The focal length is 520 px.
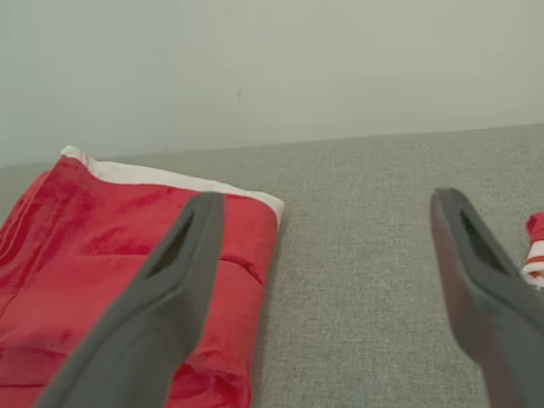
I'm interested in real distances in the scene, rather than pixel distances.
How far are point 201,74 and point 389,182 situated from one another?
0.351 m

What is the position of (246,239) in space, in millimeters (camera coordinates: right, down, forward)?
(-14, 20, 295)

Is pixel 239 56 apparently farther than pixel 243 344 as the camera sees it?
Yes

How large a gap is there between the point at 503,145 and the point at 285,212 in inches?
7.57

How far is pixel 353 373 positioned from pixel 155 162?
12.54 inches

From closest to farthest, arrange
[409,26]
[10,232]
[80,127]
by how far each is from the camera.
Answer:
[10,232], [409,26], [80,127]

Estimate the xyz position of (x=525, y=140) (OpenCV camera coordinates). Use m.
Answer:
(0.210, -0.053, 0.405)

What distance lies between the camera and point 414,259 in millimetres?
295

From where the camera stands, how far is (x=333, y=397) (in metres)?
0.233

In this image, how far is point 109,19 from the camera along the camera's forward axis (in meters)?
0.635

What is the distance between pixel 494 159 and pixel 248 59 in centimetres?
34.2

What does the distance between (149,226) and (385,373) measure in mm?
150

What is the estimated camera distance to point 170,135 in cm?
70.1

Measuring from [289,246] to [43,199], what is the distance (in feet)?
0.478

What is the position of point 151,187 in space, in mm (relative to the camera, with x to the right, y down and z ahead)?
(-73, -10, 332)

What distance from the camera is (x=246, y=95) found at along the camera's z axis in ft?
2.129

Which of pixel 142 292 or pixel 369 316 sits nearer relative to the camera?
pixel 142 292

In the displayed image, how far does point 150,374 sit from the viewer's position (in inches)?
3.03

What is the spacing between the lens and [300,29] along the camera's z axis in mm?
594

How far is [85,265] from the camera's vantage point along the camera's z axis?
27.9 cm

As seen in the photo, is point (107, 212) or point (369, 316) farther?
point (107, 212)

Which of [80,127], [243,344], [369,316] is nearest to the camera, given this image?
[243,344]

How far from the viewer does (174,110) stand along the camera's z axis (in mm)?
680
